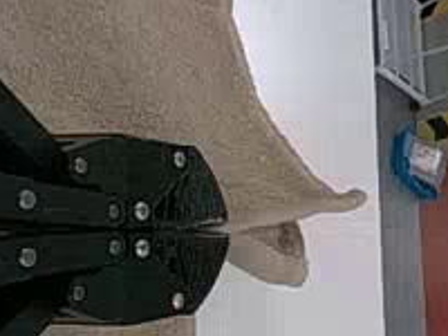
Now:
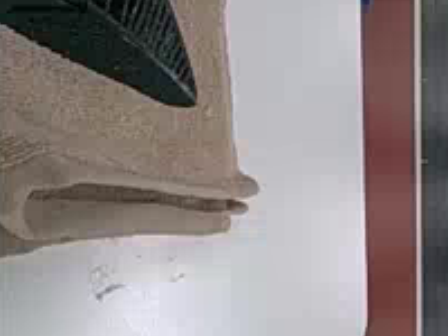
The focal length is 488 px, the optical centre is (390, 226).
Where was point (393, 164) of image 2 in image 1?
out of view
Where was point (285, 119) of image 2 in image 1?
out of view
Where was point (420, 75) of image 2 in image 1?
out of view
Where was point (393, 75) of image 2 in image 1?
out of view
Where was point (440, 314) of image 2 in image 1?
out of view
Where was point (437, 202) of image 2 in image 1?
out of view
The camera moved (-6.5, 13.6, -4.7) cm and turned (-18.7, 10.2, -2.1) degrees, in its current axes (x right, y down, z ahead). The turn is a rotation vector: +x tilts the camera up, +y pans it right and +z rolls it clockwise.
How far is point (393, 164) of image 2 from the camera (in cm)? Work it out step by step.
In image 1: out of view, so can't triangulate
Estimated depth: about 273.7 cm
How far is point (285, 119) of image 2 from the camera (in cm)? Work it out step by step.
In image 1: out of view, so can't triangulate
Estimated depth: about 41.7 cm
